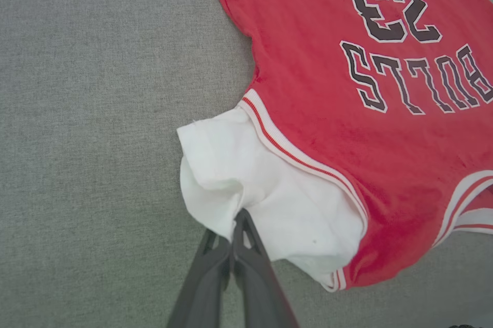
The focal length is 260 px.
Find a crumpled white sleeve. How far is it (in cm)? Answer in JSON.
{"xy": [268, 200], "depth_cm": 13.1}
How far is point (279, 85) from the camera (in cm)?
18.9
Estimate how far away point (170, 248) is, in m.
0.158
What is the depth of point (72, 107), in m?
0.173
